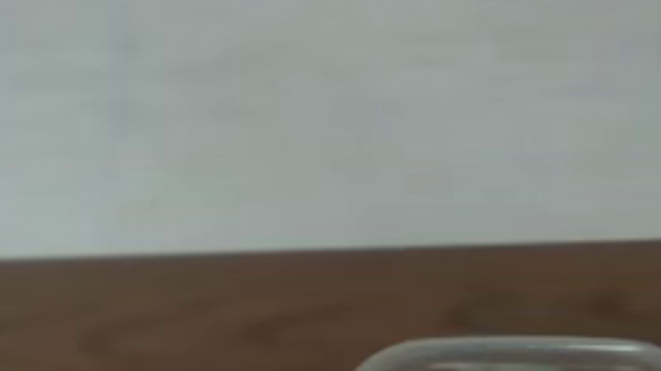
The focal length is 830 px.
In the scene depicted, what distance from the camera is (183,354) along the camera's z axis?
53.0 cm

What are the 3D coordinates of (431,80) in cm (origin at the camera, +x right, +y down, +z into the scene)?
(6.9, -6.9, 56.2)

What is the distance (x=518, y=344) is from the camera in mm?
379

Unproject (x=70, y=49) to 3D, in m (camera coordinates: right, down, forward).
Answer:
(-0.171, -0.088, 0.579)

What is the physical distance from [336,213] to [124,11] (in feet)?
0.645

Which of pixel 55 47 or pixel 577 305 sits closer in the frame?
pixel 577 305

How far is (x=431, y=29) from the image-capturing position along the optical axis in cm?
54.9

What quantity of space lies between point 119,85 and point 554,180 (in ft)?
1.009

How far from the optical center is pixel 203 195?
61.5 cm

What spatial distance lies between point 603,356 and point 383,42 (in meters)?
0.268

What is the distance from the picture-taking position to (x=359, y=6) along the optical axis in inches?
21.54

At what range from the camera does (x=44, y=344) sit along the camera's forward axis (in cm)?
56.1

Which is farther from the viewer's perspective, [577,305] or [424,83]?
[424,83]

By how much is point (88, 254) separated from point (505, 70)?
0.340 meters

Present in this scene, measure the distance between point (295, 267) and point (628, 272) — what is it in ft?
0.777

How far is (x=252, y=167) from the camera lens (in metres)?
0.601

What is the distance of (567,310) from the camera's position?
520 millimetres

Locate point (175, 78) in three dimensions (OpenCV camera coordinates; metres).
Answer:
(-0.102, -0.071, 0.579)

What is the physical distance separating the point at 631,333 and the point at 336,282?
20.4 centimetres

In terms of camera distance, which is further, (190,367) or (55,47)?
(55,47)

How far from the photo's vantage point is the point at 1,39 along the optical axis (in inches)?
22.88
